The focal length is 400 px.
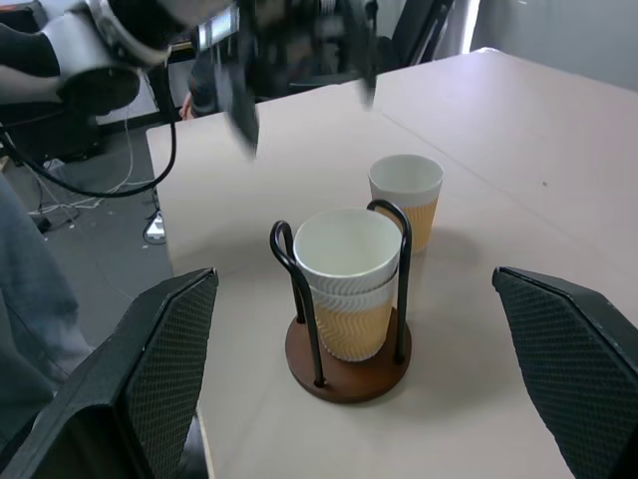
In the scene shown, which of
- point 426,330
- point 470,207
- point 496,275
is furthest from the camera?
point 470,207

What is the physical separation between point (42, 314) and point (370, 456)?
915 mm

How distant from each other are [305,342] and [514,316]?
247 millimetres

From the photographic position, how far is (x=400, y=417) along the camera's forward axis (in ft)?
0.921

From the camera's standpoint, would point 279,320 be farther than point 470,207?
No

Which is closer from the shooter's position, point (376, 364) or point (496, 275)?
point (496, 275)

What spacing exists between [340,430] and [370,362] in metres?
0.055

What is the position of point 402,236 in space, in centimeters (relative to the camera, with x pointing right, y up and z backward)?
(5.6, 0.3, -24.8)

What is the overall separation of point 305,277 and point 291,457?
12.5 cm

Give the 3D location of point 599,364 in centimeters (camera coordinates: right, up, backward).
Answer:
(4.8, -2.1, -6.6)

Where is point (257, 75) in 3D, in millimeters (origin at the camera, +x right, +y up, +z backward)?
(-39, 115, -272)

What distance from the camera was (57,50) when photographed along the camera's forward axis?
31.4cm

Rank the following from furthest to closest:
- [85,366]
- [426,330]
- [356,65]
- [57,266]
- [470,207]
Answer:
[57,266] → [470,207] → [426,330] → [356,65] → [85,366]

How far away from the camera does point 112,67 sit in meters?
0.324

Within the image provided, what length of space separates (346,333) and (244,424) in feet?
0.329

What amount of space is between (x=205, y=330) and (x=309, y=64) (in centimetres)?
23.2

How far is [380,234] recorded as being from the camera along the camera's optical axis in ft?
0.899

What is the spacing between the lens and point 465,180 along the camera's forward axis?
511 mm

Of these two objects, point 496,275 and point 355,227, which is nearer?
point 496,275

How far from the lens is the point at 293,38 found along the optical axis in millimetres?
262

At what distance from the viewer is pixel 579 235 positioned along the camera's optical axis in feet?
1.351

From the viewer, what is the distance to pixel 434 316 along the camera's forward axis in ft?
1.124

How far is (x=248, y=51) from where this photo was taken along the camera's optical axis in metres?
0.263
